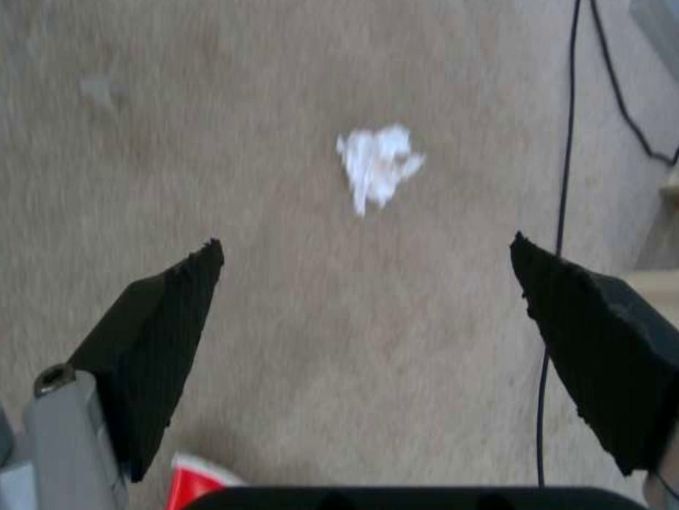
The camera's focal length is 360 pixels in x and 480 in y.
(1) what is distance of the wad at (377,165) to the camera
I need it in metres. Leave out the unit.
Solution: 0.31
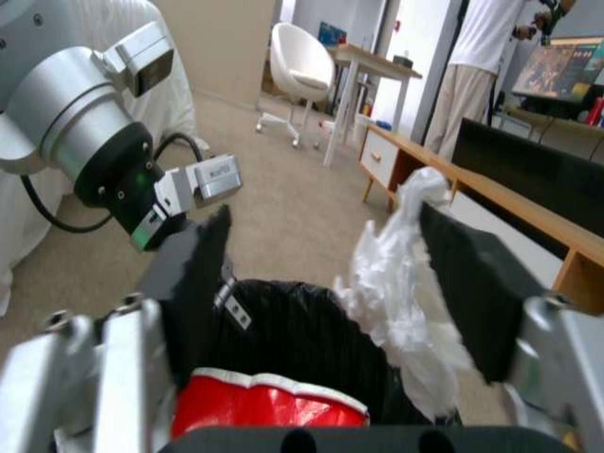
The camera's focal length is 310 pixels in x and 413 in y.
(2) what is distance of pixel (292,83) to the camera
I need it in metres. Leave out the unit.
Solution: 2.60
